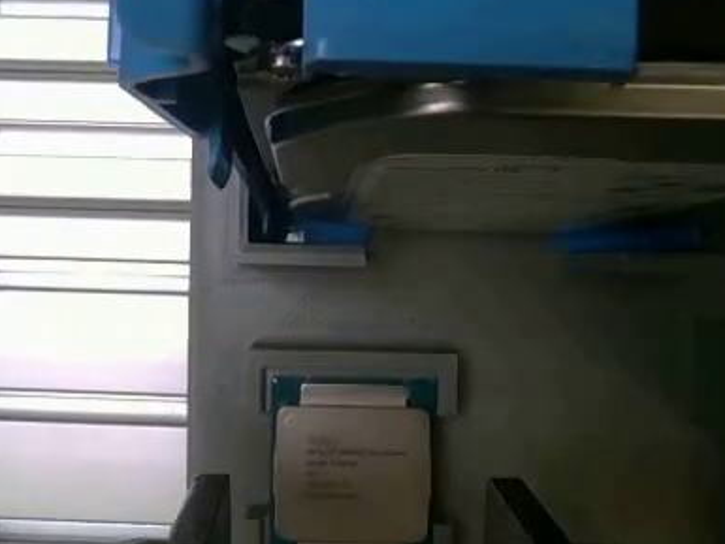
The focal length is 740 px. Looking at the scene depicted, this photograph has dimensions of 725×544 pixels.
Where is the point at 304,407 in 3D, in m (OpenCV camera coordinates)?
(-0.016, 0.037, 0.199)

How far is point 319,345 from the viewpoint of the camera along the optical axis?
211 mm

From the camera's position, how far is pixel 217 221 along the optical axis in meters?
0.209

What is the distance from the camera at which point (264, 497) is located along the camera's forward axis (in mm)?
209

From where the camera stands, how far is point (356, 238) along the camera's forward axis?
0.663ft

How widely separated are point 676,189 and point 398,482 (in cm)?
11.5

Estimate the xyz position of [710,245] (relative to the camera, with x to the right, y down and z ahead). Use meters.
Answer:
(0.084, -0.006, 0.188)

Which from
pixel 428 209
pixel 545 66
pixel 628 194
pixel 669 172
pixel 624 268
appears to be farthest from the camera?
pixel 624 268

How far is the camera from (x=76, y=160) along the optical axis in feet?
0.699

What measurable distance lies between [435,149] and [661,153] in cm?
2.6

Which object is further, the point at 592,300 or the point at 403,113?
the point at 592,300

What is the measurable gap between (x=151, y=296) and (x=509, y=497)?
0.406 feet

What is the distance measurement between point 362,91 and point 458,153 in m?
0.021

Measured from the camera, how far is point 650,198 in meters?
0.131

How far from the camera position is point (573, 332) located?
216 mm

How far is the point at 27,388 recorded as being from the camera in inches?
8.43

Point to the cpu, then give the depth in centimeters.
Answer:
(349, 471), 20.0 centimeters

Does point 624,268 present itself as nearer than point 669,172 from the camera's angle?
No
